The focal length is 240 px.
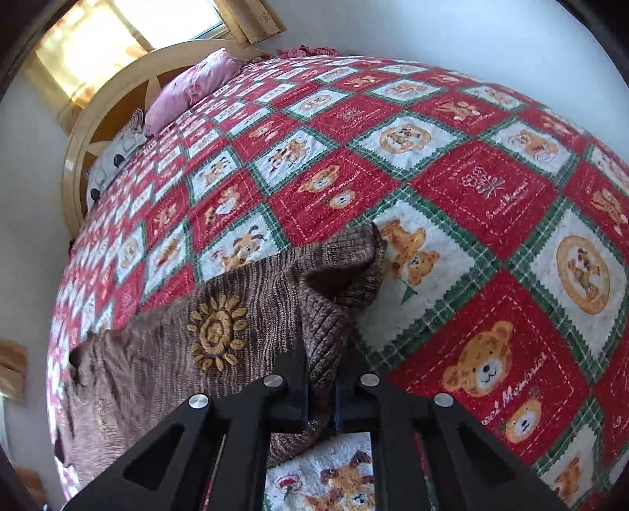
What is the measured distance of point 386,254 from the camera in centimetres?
14.8

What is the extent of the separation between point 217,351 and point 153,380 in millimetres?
80

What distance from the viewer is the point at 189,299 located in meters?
0.185

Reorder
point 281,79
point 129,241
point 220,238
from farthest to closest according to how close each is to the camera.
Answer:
1. point 281,79
2. point 129,241
3. point 220,238

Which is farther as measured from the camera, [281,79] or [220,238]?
[281,79]

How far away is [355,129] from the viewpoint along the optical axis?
0.792ft

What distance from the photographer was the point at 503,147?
15.6 cm

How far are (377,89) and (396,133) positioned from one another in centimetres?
14.7

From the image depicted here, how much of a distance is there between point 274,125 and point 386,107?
0.172 metres

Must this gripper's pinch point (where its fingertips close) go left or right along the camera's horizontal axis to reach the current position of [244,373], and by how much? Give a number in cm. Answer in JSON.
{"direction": "left", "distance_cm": 4.7}

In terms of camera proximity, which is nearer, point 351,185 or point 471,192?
point 471,192

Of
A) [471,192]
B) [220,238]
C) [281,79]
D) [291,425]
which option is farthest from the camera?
[281,79]

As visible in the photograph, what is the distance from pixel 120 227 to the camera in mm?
422

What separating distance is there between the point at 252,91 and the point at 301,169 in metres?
0.499

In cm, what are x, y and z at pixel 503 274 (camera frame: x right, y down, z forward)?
(11.2, 0.2, 11.2)

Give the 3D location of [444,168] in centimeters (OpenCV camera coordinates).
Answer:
(10.6, -8.5, 16.8)

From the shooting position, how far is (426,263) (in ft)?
0.445

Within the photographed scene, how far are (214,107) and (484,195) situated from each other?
79.5 centimetres

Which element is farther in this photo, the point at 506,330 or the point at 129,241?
the point at 129,241

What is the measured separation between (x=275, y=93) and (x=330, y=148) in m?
0.333

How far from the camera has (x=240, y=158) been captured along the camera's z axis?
1.007 feet

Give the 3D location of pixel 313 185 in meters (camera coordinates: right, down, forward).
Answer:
(-0.003, -0.079, 0.216)

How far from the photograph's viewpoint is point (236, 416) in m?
0.058

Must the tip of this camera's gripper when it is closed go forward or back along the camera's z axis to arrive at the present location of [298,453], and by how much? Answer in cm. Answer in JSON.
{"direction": "back", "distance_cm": 2.5}

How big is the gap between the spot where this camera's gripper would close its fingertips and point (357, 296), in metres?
0.031

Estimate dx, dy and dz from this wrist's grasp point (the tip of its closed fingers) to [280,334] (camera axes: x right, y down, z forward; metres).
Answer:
(-0.023, 0.002, 0.011)

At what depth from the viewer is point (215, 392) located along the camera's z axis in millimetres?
137
